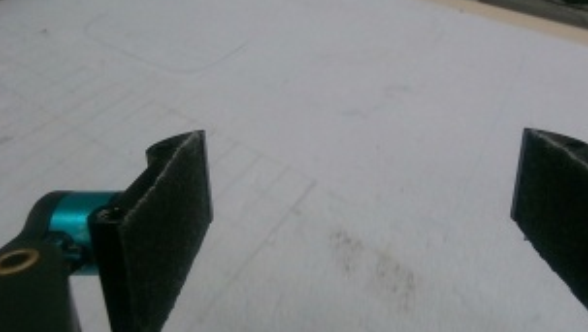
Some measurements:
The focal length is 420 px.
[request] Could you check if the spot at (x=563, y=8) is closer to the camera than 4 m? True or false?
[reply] true
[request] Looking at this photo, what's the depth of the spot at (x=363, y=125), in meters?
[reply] around 0.275 m
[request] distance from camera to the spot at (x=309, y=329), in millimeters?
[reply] around 185 mm
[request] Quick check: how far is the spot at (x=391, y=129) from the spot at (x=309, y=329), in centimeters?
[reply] around 14.0 cm
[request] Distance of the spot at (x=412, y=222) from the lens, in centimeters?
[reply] around 22.1 cm
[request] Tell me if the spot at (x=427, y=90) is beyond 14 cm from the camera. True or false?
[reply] true
